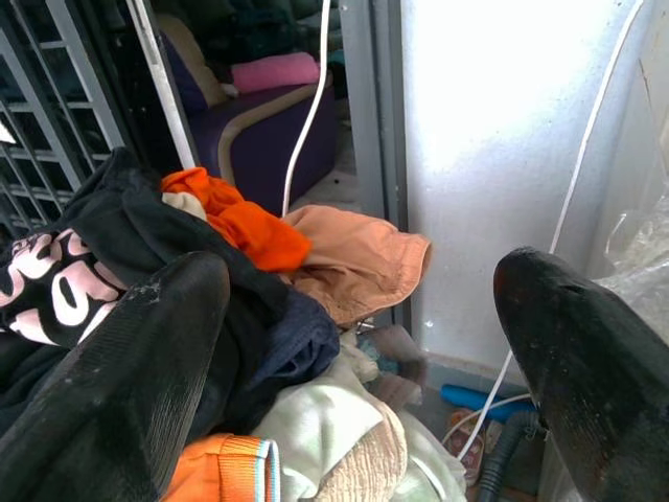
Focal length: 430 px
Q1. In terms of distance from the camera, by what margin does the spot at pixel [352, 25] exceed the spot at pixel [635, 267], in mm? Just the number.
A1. 444

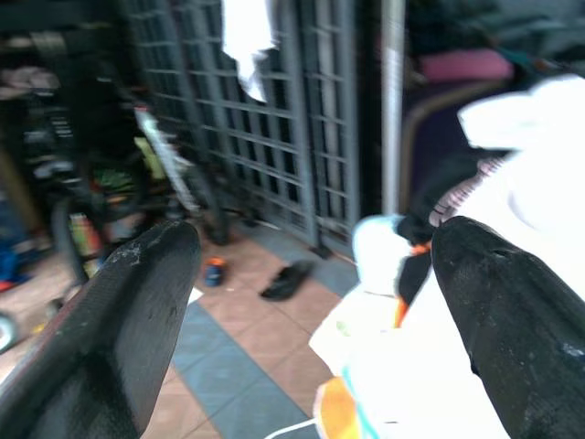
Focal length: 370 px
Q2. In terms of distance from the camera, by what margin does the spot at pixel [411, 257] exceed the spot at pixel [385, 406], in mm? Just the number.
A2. 85

